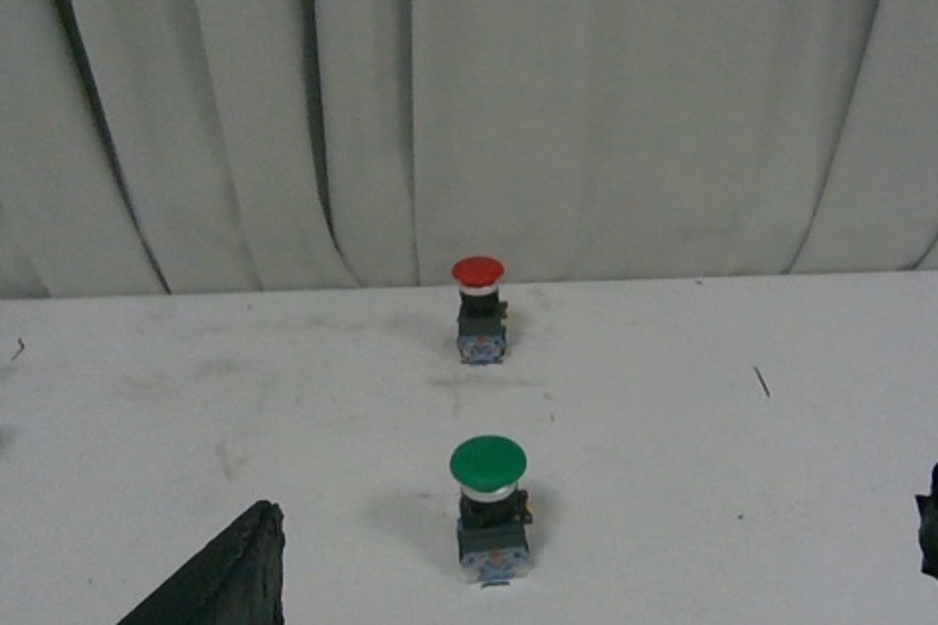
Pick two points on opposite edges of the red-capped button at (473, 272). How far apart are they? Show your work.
True span ≈ 3.7 cm
Endpoints: (452, 272), (503, 272)
Apparent span = 503 - 452 = 51 px
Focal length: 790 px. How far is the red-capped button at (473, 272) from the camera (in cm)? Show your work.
Depth = focal length · true span / apparent span = 790 · 3.7 / 51 = 57.3 cm
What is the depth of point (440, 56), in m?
0.576
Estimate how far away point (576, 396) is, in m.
0.566
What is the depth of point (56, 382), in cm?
59.8
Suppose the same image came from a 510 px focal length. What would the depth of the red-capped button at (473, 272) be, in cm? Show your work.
Depth = focal length · true span / apparent span = 510 · 3.7 / 51 = 37.0 cm
